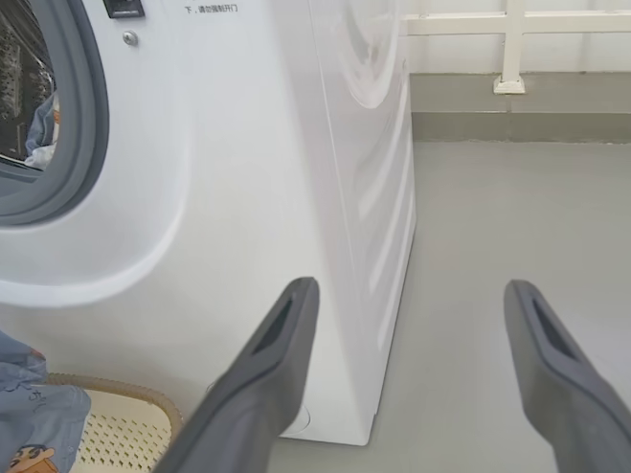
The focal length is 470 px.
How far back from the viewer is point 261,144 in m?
0.285

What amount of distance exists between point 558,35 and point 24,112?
98.8 centimetres

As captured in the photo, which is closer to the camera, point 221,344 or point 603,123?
point 221,344

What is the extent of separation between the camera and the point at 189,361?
0.463 metres

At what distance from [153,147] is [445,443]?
408 millimetres

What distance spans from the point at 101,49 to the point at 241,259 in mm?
160

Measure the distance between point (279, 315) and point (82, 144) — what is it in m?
0.314

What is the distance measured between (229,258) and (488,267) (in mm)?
446

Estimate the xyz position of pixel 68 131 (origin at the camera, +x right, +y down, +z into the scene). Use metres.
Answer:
(-0.166, -0.071, 0.343)

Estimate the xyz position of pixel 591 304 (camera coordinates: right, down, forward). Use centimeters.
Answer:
(37.0, 9.4, 58.1)

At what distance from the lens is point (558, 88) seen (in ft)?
3.063

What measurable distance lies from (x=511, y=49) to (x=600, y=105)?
8.48 inches

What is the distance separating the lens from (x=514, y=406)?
1.645 ft

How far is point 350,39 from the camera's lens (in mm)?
345

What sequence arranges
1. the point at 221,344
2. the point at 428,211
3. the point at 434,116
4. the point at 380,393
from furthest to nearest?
the point at 434,116 → the point at 428,211 → the point at 380,393 → the point at 221,344

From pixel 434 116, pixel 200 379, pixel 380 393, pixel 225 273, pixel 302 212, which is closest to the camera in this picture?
pixel 302 212

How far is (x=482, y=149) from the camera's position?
3.005 feet

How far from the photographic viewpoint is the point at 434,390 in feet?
1.780

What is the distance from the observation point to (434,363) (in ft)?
1.863

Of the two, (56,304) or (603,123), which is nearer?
(56,304)

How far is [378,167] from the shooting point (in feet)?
1.512

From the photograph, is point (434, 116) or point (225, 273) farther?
point (434, 116)

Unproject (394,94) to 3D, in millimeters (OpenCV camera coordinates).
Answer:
(91, -163, 525)
